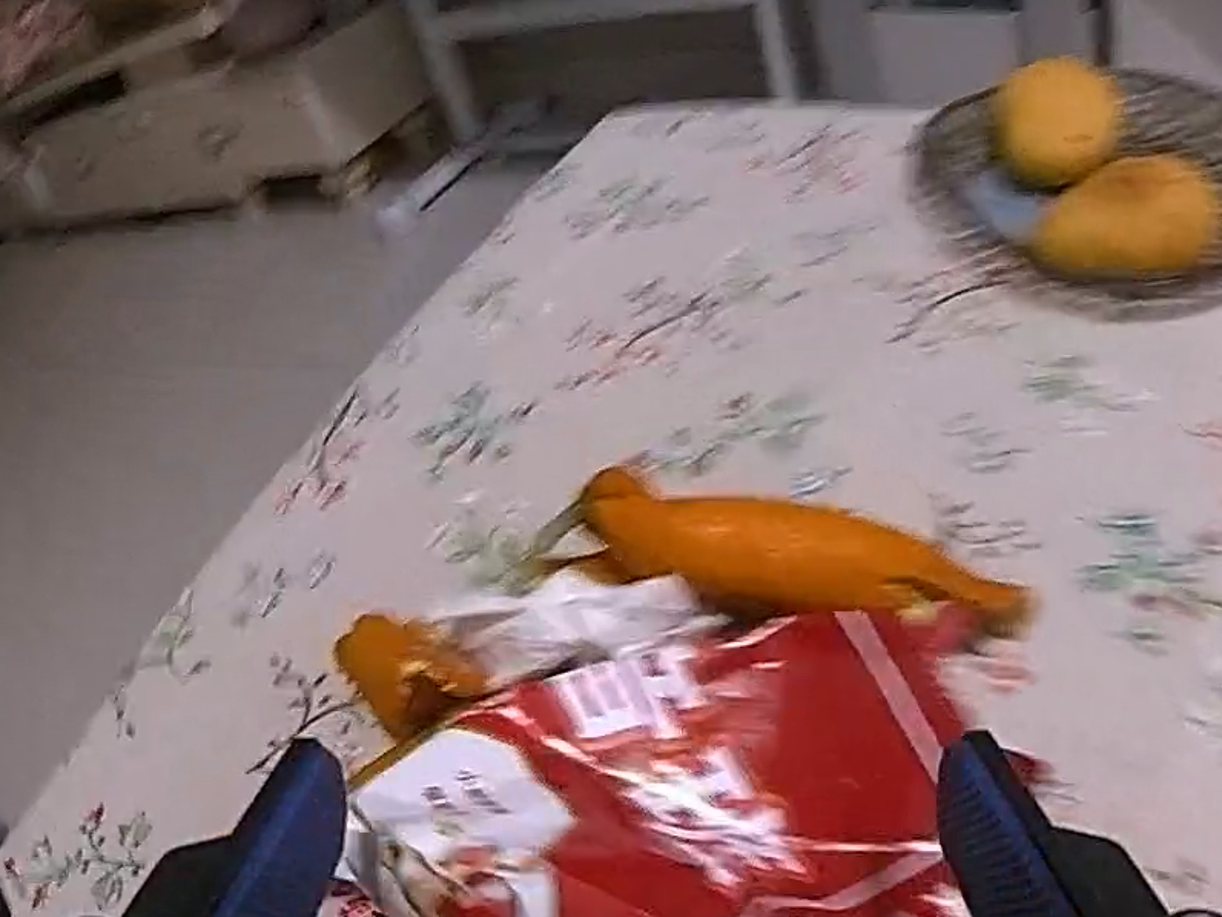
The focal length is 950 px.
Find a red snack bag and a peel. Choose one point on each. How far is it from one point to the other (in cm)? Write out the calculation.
Red snack bag: at (686, 801), depth ≈ 15.2 cm
Peel: at (766, 547), depth ≈ 18.5 cm
Gap in the image plane ≈ 4.4 cm
Depth gap = 18.5 - 15.2 = 3.3 cm
Straight-line distance = √(gap in the image plane² + depth gap²) = √(4.4² + 3.3²) = 5.5 cm
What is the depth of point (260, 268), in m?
1.492
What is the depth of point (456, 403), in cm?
29.7
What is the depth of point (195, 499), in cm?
107.1
